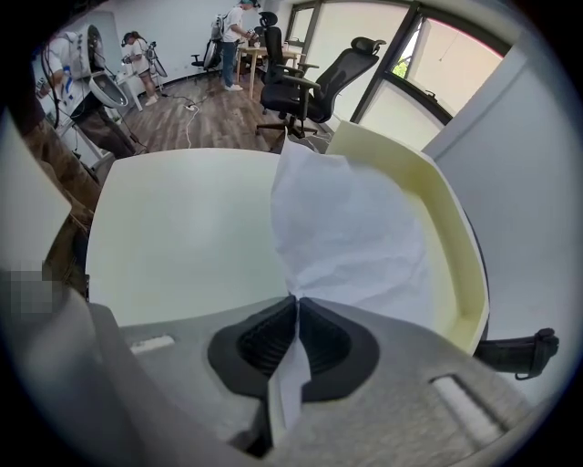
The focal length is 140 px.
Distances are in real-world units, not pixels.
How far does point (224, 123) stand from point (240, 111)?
1.114 ft

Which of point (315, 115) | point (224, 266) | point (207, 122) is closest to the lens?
point (224, 266)

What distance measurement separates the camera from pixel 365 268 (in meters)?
0.122

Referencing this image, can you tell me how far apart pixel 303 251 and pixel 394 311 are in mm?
111

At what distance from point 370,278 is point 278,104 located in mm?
1131

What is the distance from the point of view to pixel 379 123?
1.152 m

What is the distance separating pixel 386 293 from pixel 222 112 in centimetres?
217.5

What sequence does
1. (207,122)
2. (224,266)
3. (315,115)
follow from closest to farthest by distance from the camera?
(224,266)
(315,115)
(207,122)

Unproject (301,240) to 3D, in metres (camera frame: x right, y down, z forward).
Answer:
(0.006, 0.007, 0.126)

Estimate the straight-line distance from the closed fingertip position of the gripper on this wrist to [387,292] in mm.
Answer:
98

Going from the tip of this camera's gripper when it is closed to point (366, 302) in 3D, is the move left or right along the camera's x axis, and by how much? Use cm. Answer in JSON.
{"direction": "right", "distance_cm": 7.2}

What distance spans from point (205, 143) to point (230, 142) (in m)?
0.255

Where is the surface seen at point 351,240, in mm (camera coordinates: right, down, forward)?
(54, 8, 129)

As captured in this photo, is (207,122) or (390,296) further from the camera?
(207,122)

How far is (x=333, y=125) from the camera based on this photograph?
1.456 m

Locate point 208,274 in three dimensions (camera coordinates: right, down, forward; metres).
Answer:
(-0.073, 0.035, 0.102)

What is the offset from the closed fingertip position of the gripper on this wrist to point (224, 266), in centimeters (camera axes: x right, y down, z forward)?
(-5.2, -2.4, 0.0)

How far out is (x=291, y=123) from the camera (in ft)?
3.533

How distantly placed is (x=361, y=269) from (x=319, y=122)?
1286 millimetres

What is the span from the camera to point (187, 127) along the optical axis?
1094mm

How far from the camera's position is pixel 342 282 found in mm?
118

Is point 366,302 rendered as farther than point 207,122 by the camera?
No

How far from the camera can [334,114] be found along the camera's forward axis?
152.6 centimetres

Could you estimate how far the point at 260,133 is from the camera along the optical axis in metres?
1.219

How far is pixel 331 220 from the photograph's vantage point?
5.11 inches
